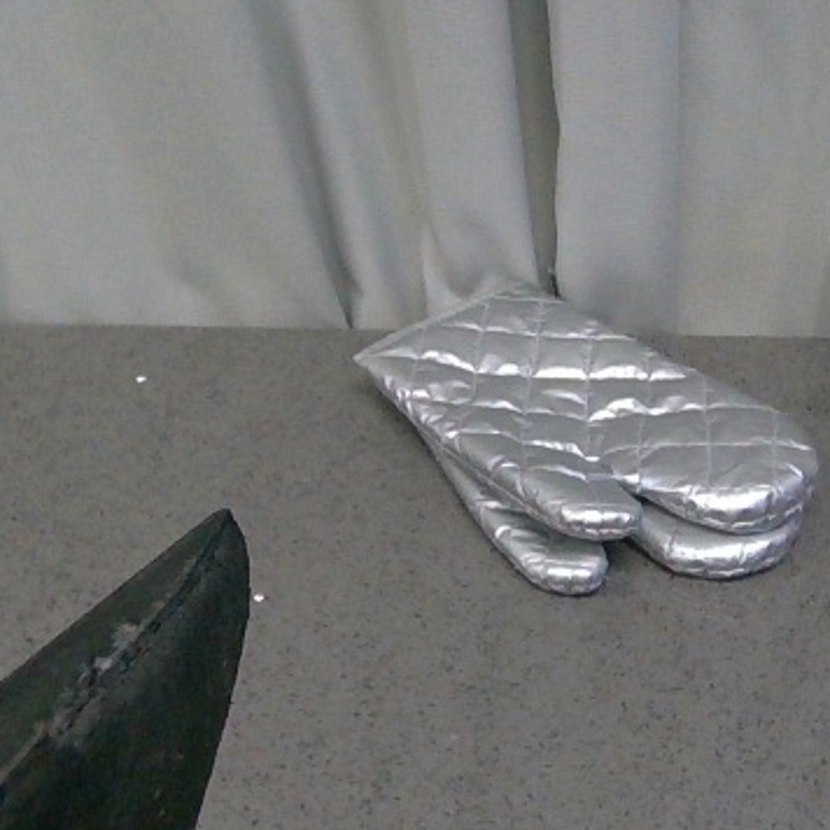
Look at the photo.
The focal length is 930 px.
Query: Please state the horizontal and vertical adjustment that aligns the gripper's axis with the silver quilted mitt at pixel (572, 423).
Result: Move 0.4 inches right and 9.4 inches down.
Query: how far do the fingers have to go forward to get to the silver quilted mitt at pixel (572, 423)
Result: Around 14.9 inches forward.
